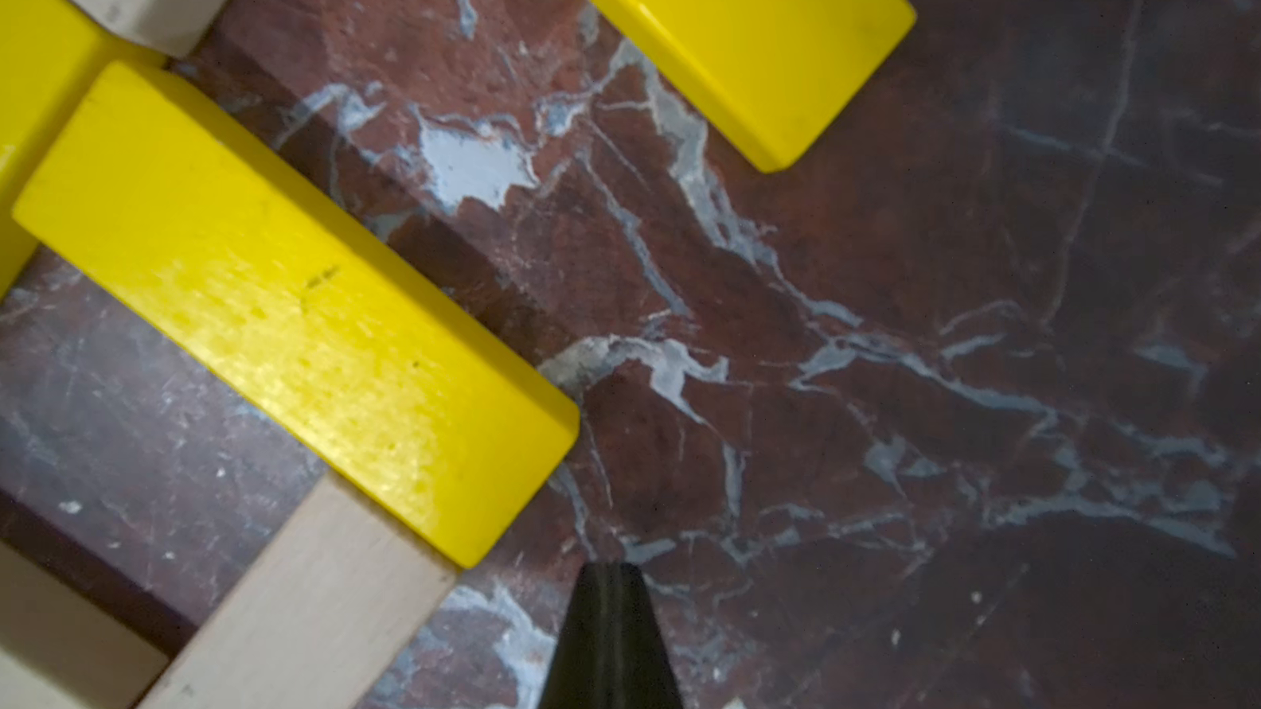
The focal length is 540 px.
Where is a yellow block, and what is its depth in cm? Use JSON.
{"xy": [158, 193], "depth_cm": 8.3}
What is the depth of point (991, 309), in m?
0.10
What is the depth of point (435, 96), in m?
0.10
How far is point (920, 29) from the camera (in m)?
0.10
